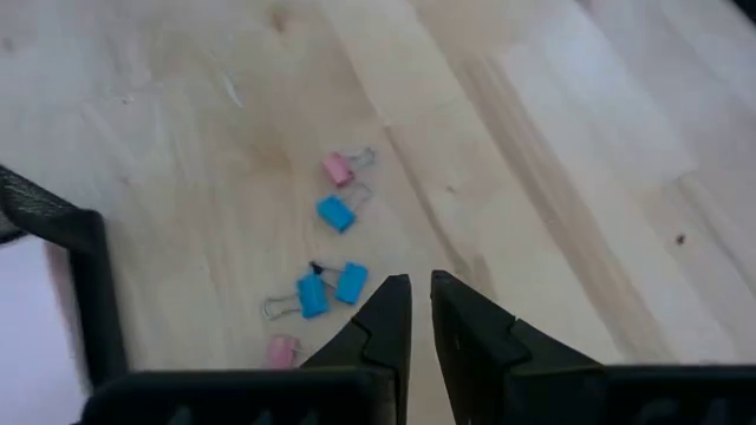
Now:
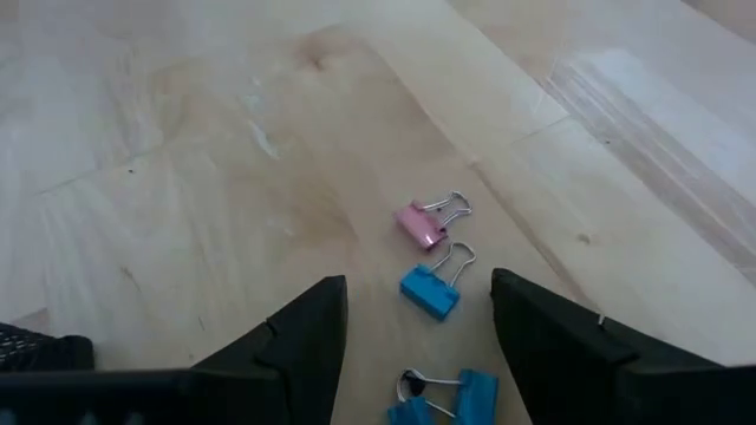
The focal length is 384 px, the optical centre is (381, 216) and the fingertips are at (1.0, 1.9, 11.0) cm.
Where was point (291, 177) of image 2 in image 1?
[248, 122]
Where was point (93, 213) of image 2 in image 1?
[97, 132]
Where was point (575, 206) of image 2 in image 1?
[451, 166]
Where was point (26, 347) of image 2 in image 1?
[62, 208]
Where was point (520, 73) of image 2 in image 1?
[438, 57]
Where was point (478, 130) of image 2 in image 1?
[396, 101]
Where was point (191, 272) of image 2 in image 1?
[172, 185]
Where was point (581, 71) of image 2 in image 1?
[486, 62]
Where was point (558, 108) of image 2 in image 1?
[458, 89]
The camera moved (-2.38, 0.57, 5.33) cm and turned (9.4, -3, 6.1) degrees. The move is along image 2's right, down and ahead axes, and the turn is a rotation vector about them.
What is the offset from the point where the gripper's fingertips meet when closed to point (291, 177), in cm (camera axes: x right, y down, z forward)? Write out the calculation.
In image 1: (248, 122)
Lens distortion: small
Corrected for the turn = (248, 122) rotated by (-9.4, 3, -6.1) degrees = (267, 201)
Parallax in x = 267 - 291 = -24 px
Pixels from centre = 267 - 381 = -114 px
Depth = (focal length × move right - pixels from centre × move ahead) / parallax = (384 × (-2.38) - (-114) × 5.33) / (-24) = (-913.92 - (-607.62)) / (-24) = -306.3 / (-24) = 12.8 cm
Right of the camera = (x - centre x) × depth / focal length = (291 - 381) × 12.8 / 384 = -3.0 cm
Down from the camera = (y - centre y) × depth / focal length = (177 - 216) × 12.8 / 384 = -1.3 cm
Offset = (right, down, depth) - fingertips = (-3.0, -1.3, 12.8) - (1.0, 1.9, 11.0) = (-4.0, -3.2, 1.8) cm
Between the fingers? no
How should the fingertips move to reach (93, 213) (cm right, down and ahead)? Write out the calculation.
In image 1: (97, 132)
Lens distortion: small
Corrected for the turn = (97, 132) rotated by (-9.4, 3, -6.1) degrees = (127, 226)
Parallax in x = 127 - 93 = 34 px
Pixels from centre = 127 - 381 = -254 px
Depth = (focal length × move right - pixels from centre × move ahead) / parallax = (384 × (-2.38) - (-254) × 5.33) / 34 = (-913.92 - (-1353.82)) / 34 = 439.9 / 34 = 12.9 cm
Right of the camera = (x - centre x) × depth / focal length = (93 - 381) × 12.9 / 384 = -9.7 cm
Down from the camera = (y - centre y) × depth / focal length = (213 - 216) × 12.9 / 384 = -0.1 cm
Offset = (right, down, depth) - fingertips = (-9.7, -0.1, 12.9) - (1.0, 1.9, 11.0) = (-10.7, -2.0, 1.9) cm
Between the fingers? no
